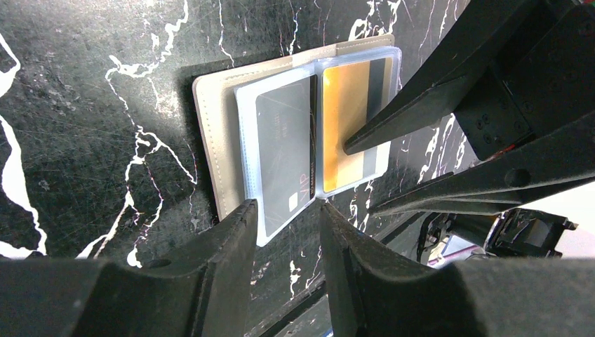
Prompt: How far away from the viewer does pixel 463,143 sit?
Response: It's roughly 42.3 centimeters from the lens.

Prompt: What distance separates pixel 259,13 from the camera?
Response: I'd say 14.8 centimeters.

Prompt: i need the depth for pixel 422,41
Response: Roughly 25.8 centimeters.

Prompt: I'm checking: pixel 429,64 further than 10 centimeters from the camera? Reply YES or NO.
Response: YES

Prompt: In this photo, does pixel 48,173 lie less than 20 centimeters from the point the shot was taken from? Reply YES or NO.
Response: YES

